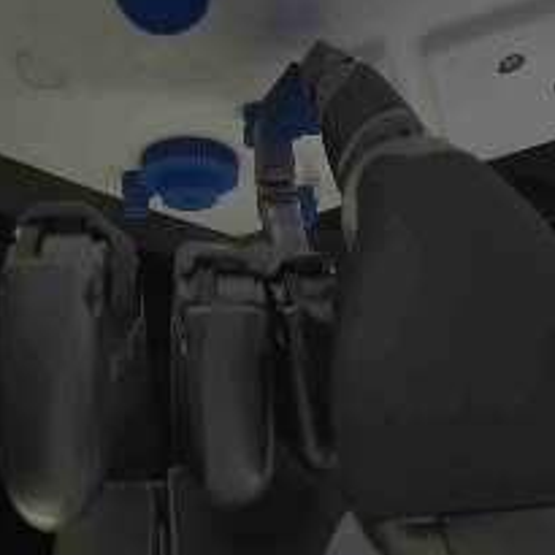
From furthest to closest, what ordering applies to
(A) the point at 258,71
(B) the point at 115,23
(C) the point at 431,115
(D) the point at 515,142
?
(D) the point at 515,142 → (C) the point at 431,115 → (A) the point at 258,71 → (B) the point at 115,23

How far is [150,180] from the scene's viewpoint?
0.697 feet

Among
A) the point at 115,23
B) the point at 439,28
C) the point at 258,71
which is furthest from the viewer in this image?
the point at 258,71

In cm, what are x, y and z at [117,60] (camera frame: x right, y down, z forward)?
(-7.0, -6.9, 13.5)

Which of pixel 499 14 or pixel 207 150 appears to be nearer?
pixel 499 14

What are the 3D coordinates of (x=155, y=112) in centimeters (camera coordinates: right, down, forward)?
(-6.4, -6.4, 17.3)

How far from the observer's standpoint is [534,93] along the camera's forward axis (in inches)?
6.08

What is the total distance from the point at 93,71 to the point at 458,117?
19.1 cm

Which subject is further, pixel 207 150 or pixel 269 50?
pixel 207 150

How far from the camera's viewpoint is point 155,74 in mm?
146

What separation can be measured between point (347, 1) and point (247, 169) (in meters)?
0.14

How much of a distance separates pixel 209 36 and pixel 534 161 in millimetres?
302

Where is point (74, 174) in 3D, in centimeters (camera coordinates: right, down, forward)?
(-13.8, -5.0, 22.4)

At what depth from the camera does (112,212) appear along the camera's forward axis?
0.30 metres

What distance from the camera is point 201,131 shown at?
0.19m

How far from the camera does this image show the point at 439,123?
19.3 centimetres

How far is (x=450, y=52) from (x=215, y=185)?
0.482 ft

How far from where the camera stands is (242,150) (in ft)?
0.72

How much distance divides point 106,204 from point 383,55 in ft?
0.77

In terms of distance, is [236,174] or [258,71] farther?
[236,174]

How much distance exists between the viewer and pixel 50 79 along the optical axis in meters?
0.14

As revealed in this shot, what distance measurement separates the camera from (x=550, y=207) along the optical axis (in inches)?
16.99

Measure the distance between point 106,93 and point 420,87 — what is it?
156mm
